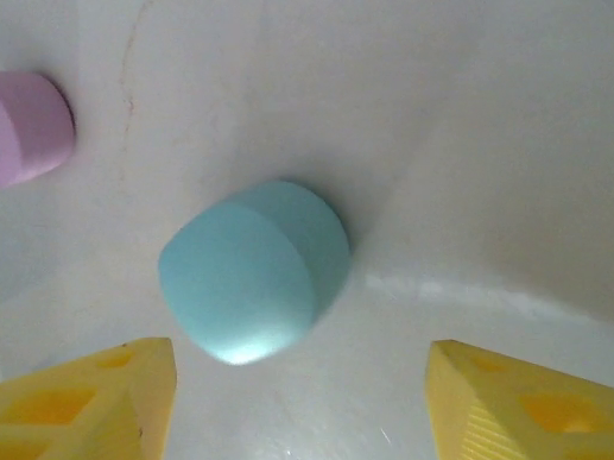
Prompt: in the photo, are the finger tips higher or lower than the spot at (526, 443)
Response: higher

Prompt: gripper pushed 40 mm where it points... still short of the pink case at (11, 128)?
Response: yes

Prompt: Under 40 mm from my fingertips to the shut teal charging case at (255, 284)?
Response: yes

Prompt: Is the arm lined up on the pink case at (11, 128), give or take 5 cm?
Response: no

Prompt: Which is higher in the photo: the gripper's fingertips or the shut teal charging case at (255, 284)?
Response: the shut teal charging case at (255, 284)

